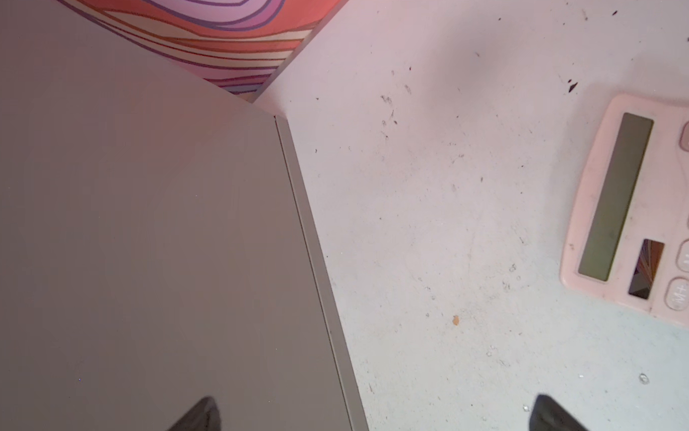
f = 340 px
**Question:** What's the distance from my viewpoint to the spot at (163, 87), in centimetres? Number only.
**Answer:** 34.1

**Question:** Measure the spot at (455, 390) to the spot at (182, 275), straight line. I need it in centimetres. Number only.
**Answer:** 23.4

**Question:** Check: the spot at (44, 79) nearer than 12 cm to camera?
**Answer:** Nope

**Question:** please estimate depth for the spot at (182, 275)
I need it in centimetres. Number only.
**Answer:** 26.3

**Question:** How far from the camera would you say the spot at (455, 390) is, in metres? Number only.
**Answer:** 0.275

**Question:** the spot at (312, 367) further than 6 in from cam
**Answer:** Yep

